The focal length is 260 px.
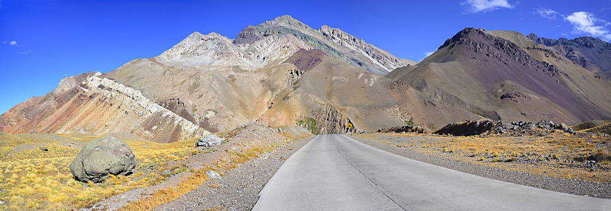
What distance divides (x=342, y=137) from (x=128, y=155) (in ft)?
139

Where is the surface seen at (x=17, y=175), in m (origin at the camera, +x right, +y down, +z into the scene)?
(-13.92, 3.39, 12.68)

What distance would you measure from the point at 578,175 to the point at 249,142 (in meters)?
21.7

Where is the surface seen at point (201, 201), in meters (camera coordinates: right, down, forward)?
(-3.61, 3.32, 9.09)

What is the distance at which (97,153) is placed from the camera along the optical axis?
12.6 m

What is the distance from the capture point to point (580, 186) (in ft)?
26.5

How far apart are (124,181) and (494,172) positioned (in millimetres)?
16668

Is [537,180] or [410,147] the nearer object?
[537,180]

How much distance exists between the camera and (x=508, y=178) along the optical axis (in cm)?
969

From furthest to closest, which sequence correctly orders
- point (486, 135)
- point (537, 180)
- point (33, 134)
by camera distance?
point (33, 134), point (486, 135), point (537, 180)

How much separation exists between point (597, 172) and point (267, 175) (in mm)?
13289

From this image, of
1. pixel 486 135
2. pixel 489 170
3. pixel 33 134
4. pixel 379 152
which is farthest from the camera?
pixel 33 134

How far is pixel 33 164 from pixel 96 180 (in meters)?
7.04

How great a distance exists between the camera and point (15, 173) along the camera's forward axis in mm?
13445

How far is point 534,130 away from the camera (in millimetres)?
28391

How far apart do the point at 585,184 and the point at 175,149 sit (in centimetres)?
2964

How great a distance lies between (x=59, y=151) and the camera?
96.6 feet

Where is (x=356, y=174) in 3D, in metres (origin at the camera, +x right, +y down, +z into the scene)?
(2.16, 2.92, 11.12)

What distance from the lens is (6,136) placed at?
44.3 meters

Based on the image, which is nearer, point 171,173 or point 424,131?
point 171,173

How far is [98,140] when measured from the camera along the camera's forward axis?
13477mm

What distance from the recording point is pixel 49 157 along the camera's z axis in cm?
2298

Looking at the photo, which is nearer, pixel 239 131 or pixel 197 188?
pixel 197 188
